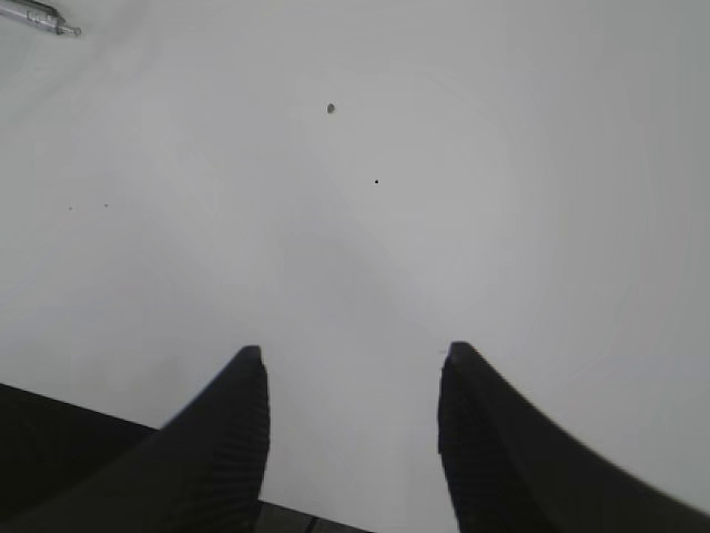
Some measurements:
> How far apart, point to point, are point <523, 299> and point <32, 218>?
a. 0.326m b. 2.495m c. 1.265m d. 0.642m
a
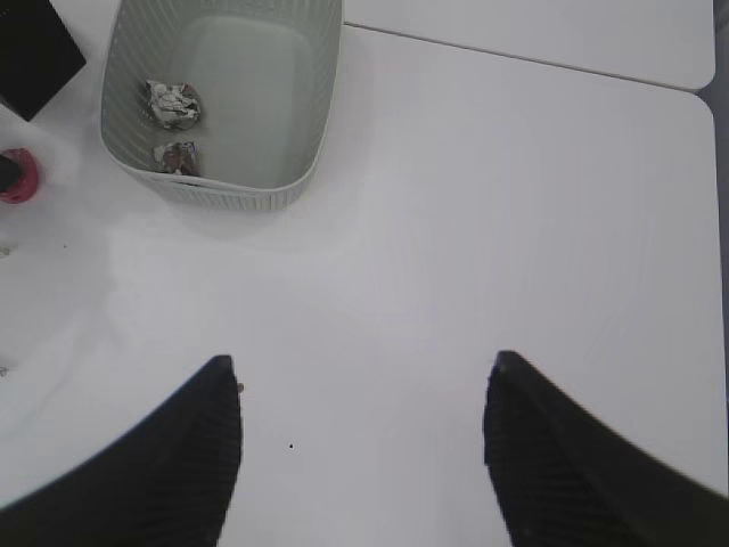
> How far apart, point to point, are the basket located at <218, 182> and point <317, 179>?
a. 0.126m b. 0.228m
a
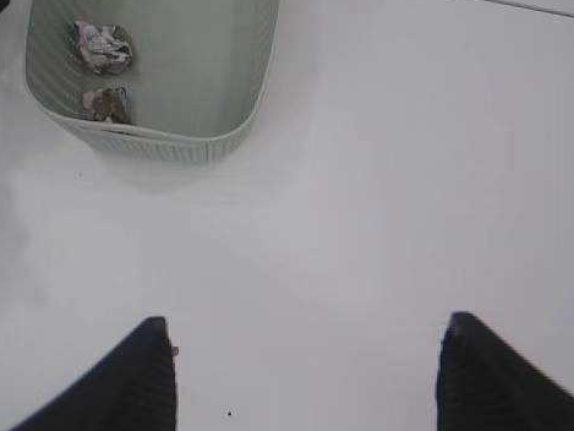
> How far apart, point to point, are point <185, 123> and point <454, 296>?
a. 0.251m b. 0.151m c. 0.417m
a
